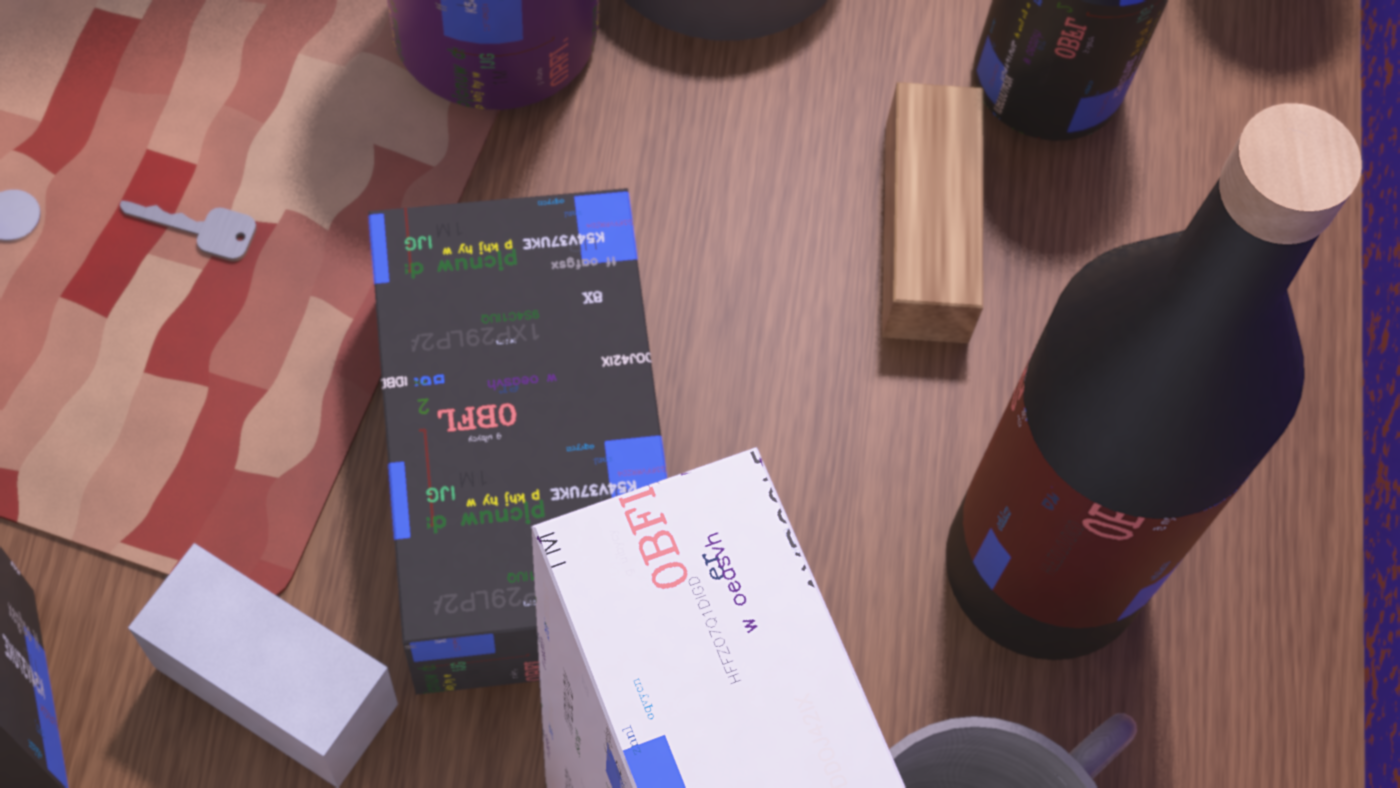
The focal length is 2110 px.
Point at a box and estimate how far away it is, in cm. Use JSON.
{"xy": [504, 409], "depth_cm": 72.6}
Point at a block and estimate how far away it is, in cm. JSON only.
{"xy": [265, 664], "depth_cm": 70.4}
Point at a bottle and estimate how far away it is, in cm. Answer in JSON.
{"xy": [1149, 400], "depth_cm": 58.6}
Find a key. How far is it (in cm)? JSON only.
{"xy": [208, 231], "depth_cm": 81.5}
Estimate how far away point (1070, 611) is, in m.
0.72
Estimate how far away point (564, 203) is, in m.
0.76
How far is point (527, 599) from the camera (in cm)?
69.9
